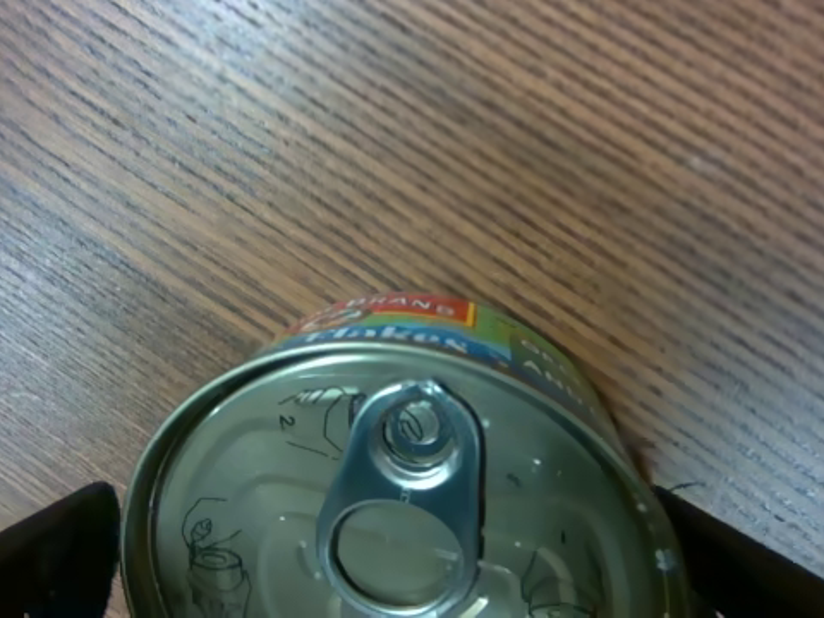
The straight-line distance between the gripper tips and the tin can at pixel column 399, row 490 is 2.6 centimetres.
